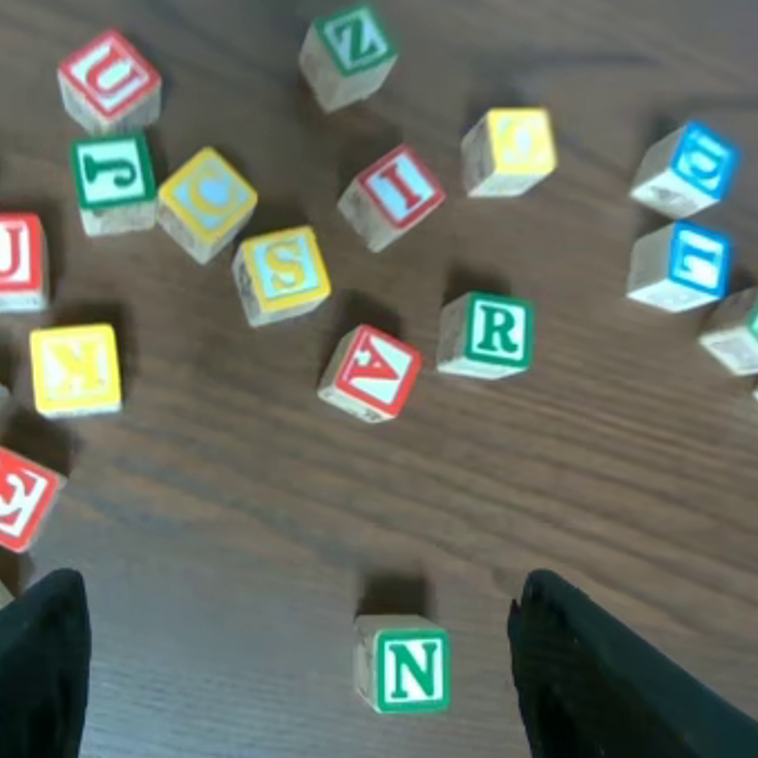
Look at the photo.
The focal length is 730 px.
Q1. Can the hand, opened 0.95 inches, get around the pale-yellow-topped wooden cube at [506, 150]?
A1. No

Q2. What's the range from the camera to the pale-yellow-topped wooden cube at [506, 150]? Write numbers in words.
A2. Thirteen inches

